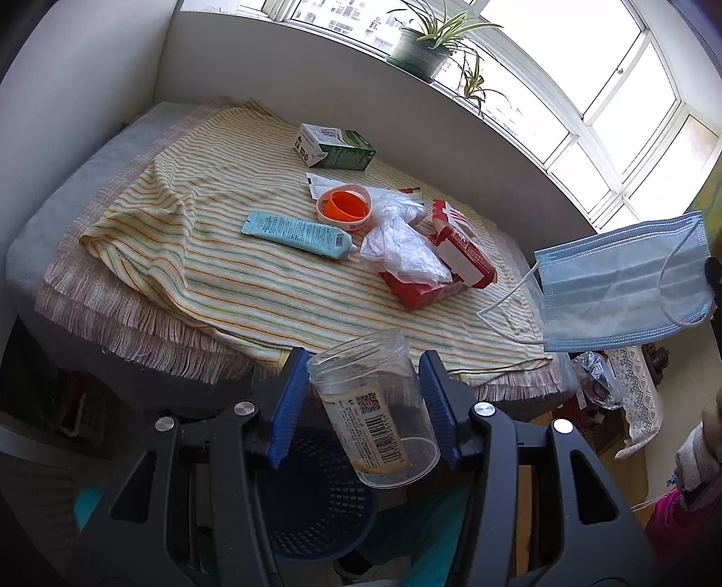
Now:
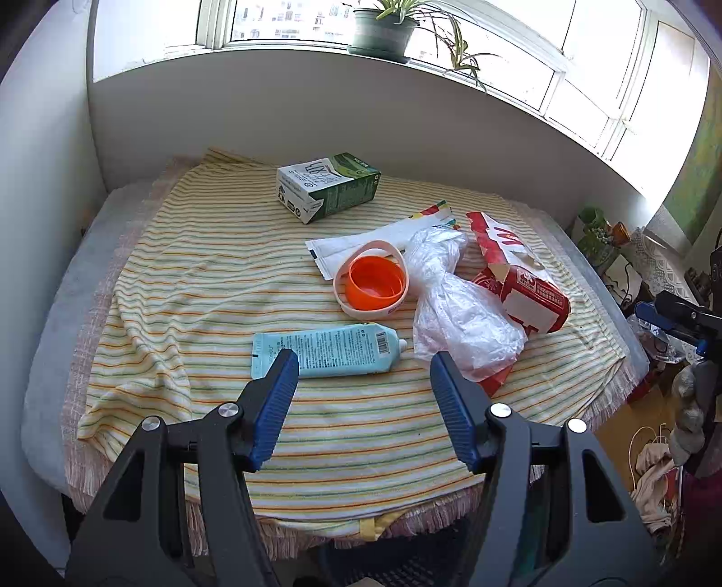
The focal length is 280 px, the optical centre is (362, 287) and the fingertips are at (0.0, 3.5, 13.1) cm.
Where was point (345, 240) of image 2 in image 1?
[335, 182]
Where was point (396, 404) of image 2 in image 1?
[336, 282]
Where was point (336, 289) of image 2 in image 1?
[318, 204]
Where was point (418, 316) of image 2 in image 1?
[370, 233]
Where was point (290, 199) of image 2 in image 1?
[303, 147]
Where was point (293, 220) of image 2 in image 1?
[301, 162]
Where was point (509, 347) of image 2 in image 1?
[432, 269]
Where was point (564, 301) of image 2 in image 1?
[490, 268]
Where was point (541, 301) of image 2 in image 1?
[470, 259]
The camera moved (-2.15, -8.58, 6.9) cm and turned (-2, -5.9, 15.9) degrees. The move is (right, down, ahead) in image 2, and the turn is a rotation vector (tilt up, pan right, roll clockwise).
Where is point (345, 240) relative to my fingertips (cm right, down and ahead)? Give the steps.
In image 1: (335, 182)
Lens distortion: too large to triangulate
Depth ≈ 25.2 cm
Right of the camera = (x − centre x) × depth / focal length = (345 − 362) × 25.2 / 280 = -1.5 cm
Down from the camera = (y − centre y) × depth / focal length = (240 − 287) × 25.2 / 280 = -4.2 cm
From the fingertips = (right, down, depth) − fingertips = (-1.5, -4.2, 25.2) − (0.0, 3.5, 13.1) = (-1.5, -7.7, 12.1) cm
Between the fingers? no
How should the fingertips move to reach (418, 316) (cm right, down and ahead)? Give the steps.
In image 1: (370, 233)
Lens distortion: small
With the camera's turn undone = (370, 233) rotated by (2, 5.9, -15.9) degrees = (382, 218)
Shift in y = 218 − 316 = -98 px
Pixels from centre = 218 − 287 = -69 px
Depth = (focal length × move down − pixels from centre × move ahead) / shift = (280 × (-8.58) − (-69) × 6.9) / (-98) = (-2402.4 − (-476.1)) / (-98) = -1926.3 / (-98) = 19.7 cm
Right of the camera = (x − centre x) × depth / focal length = (418 − 362) × 19.7 / 280 = 3.9 cm
Down from the camera = (y − centre y) × depth / focal length = (316 − 287) × 19.7 / 280 = 2.0 cm
From the fingertips = (right, down, depth) − fingertips = (3.9, 2.0, 19.7) − (0.0, 3.5, 13.1) = (3.9, -1.5, 6.6) cm
Between the fingers? no
